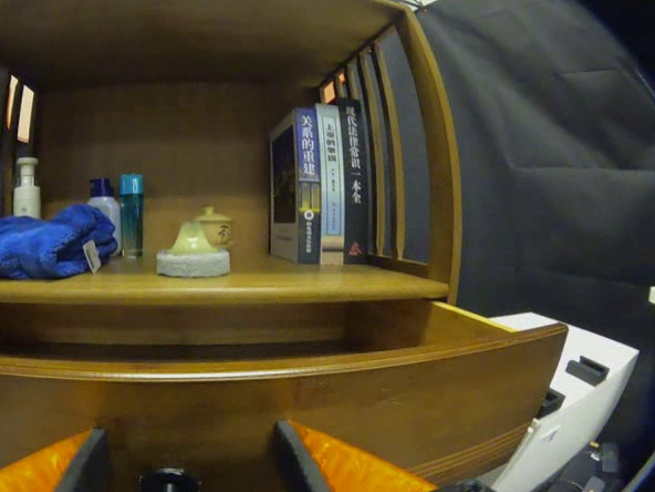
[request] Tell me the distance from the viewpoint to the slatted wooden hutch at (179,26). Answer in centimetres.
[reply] 40.7 centimetres
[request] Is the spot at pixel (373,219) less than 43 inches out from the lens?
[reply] Yes
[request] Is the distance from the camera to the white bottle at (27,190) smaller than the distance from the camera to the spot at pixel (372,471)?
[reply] No
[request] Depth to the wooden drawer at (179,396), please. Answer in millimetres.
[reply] 125 millimetres
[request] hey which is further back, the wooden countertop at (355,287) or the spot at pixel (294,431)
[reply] The wooden countertop at (355,287)
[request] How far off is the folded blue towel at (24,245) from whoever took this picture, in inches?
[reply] 9.7 inches
